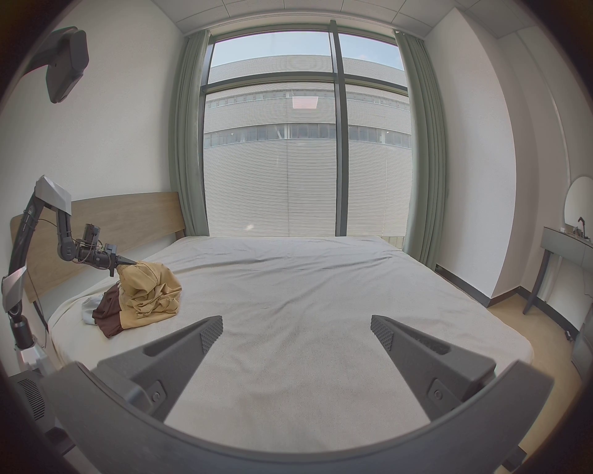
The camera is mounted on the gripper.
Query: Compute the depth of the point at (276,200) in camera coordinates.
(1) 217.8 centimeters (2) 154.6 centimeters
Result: 2
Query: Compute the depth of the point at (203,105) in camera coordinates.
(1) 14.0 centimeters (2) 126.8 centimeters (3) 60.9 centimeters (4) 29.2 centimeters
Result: 2
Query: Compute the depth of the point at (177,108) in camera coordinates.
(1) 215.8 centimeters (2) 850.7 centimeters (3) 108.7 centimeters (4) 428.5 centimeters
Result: 3
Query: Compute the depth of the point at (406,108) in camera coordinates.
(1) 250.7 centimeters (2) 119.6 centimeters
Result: 2
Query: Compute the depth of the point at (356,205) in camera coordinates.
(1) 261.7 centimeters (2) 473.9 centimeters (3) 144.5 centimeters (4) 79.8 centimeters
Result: 3
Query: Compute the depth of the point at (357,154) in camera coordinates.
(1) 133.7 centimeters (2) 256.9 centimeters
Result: 1
